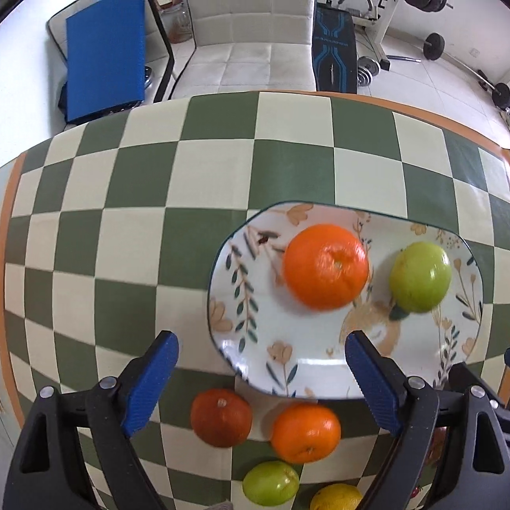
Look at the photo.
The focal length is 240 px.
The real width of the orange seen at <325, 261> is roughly 5.9 centimetres.
